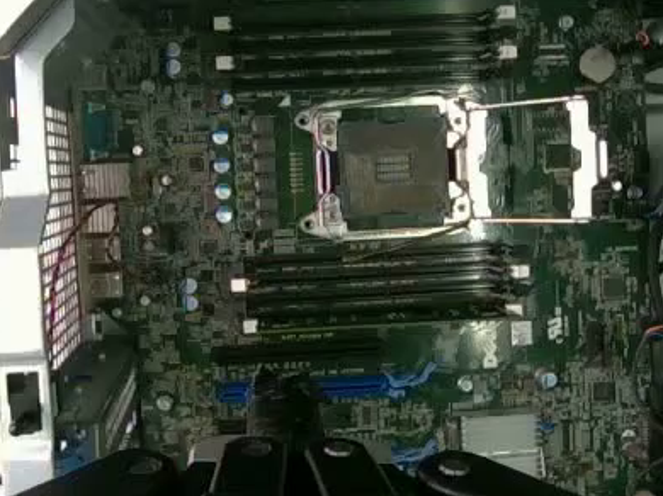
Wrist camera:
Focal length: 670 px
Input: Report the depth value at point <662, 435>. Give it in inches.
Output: 16
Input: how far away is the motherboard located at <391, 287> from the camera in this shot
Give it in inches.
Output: 15
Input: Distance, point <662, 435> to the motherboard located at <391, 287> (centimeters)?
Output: 18
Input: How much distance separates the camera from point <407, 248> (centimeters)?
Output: 37
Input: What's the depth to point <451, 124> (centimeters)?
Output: 36
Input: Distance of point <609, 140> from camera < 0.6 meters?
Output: Yes
